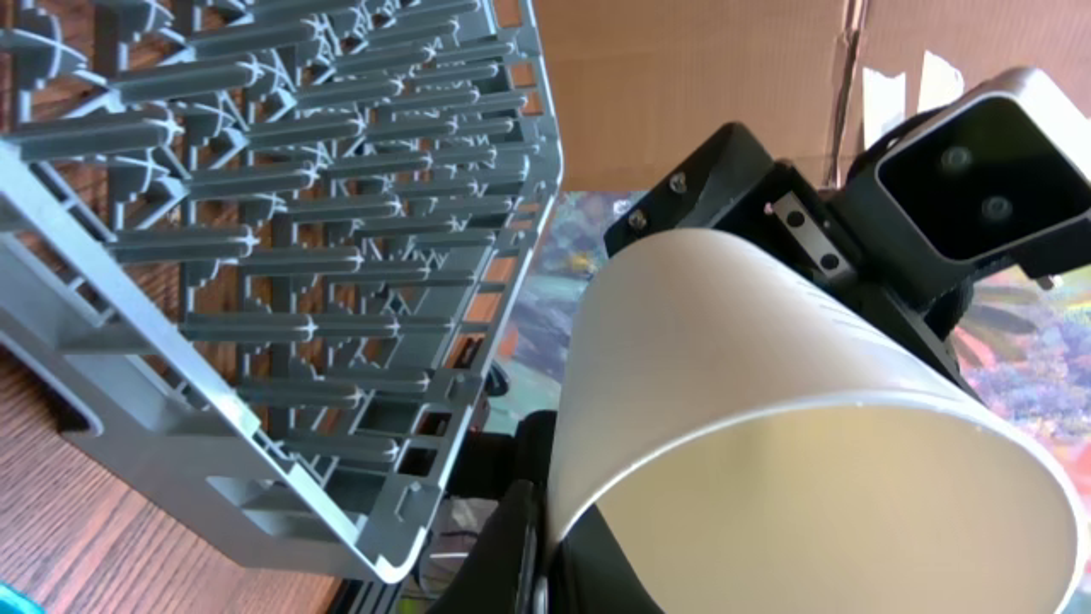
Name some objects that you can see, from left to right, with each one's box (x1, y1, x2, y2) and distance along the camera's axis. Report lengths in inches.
- gray plastic dish rack: [0, 0, 563, 583]; 12.4 in
- cardboard box: [535, 0, 1091, 191]; 31.2 in

